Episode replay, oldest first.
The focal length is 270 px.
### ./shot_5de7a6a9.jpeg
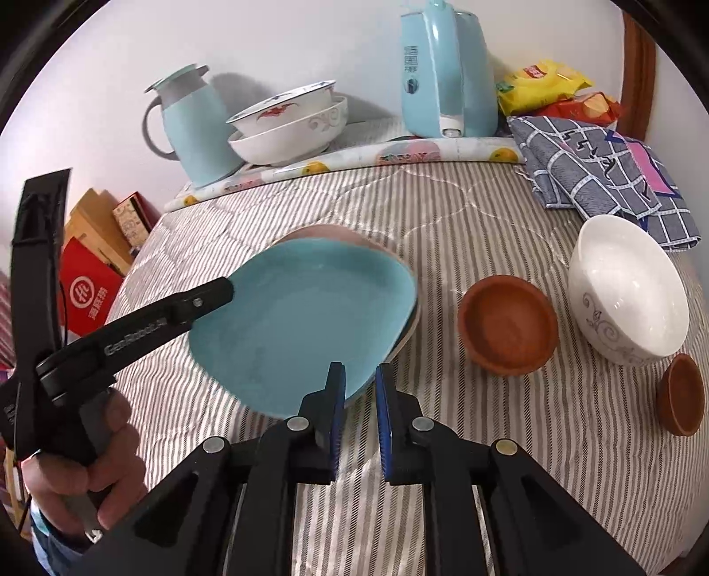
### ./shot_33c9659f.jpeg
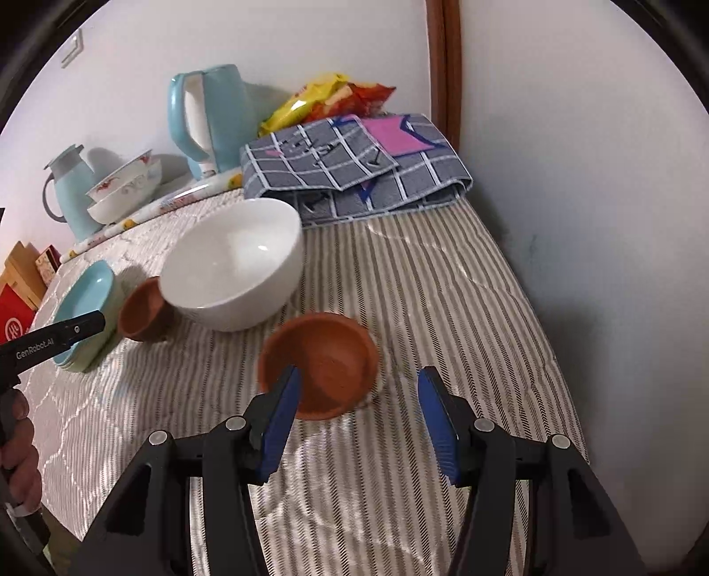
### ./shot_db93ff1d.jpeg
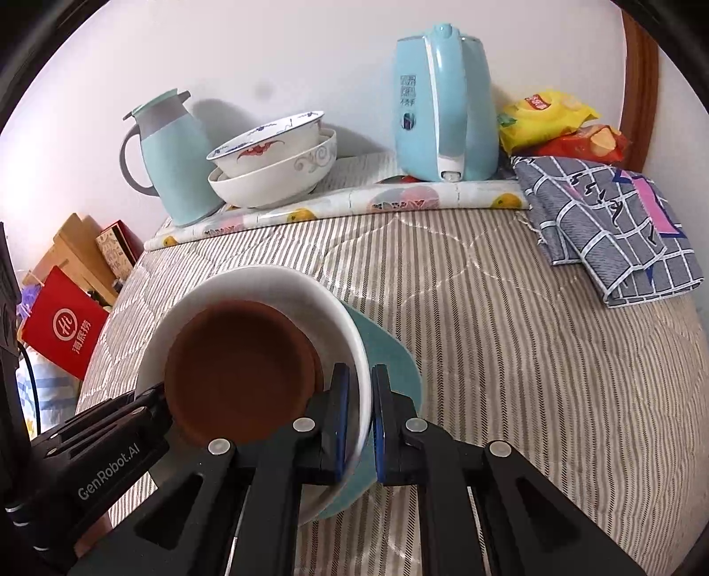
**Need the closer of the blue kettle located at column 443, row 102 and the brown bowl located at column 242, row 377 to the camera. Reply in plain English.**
Should be the brown bowl.

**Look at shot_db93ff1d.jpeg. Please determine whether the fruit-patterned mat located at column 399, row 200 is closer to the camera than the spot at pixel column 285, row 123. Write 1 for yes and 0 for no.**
1

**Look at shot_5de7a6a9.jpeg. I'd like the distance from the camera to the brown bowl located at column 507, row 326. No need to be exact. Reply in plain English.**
I'd say 18 centimetres.

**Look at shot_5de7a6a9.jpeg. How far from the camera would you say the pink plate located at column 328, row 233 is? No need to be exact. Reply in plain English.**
Close to 20 centimetres.

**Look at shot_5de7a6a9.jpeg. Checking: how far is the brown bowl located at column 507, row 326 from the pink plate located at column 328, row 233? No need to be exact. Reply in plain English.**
Roughly 15 centimetres.

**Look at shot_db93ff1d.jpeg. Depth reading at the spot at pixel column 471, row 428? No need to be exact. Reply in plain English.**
16 centimetres from the camera.

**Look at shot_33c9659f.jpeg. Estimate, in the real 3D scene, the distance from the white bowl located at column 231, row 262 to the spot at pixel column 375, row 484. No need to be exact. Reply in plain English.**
~21 centimetres

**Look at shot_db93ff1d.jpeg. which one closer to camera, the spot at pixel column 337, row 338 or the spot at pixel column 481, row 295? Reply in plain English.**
The spot at pixel column 337, row 338 is in front.

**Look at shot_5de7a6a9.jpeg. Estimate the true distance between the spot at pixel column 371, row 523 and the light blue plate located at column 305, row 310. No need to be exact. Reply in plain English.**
I get 15 centimetres.

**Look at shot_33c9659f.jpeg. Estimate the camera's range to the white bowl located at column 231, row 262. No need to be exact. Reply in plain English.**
The camera is 23 centimetres from the white bowl located at column 231, row 262.

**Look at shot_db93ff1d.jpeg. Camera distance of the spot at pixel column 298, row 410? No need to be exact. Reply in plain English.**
The spot at pixel column 298, row 410 sits about 11 centimetres away.

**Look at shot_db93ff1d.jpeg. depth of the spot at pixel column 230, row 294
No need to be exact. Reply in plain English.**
Somewhere near 13 centimetres.

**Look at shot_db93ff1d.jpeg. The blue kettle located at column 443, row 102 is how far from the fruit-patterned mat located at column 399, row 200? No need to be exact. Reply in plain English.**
Close to 12 centimetres.

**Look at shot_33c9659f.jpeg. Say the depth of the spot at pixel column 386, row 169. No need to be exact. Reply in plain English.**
28 centimetres, roughly.

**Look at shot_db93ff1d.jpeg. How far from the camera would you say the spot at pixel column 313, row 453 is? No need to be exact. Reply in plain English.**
I'd estimate 7 centimetres.

